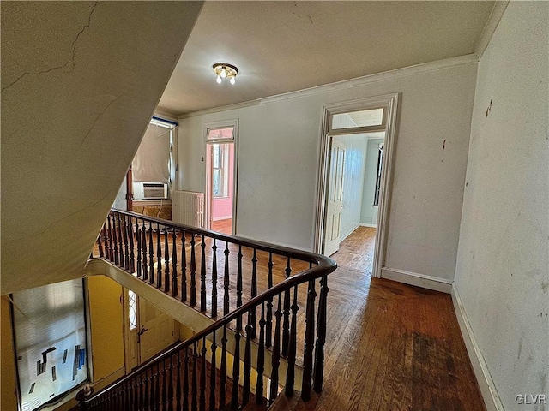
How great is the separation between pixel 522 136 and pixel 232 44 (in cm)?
235

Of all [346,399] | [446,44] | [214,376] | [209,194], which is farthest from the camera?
[209,194]

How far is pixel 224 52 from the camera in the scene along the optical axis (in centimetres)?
239

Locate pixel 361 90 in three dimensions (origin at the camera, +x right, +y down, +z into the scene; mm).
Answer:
(1116, -1479, 2912)

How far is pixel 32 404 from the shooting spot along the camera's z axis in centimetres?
317

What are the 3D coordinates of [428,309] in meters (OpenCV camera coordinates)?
(1.50, 1.01, 2.21)

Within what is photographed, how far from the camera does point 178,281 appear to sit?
2.69m

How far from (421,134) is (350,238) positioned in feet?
10.4

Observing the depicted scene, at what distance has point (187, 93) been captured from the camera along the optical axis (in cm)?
368

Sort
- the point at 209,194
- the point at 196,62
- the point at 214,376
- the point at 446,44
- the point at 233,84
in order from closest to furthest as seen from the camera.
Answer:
the point at 214,376
the point at 446,44
the point at 196,62
the point at 233,84
the point at 209,194

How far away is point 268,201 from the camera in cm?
389

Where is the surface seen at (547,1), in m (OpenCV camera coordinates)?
(1.26, -0.94, 1.04)

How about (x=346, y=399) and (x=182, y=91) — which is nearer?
(x=346, y=399)

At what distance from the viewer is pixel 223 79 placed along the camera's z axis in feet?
10.1

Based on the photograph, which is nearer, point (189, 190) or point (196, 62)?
point (196, 62)

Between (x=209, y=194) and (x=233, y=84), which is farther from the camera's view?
(x=209, y=194)

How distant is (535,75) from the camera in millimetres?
1111

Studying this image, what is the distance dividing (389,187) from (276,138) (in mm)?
1879

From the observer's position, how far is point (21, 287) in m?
2.43

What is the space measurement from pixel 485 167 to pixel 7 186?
10.4 feet

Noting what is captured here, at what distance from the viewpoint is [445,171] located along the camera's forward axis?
247 centimetres

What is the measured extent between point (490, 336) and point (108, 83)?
251cm

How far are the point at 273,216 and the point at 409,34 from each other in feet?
9.12
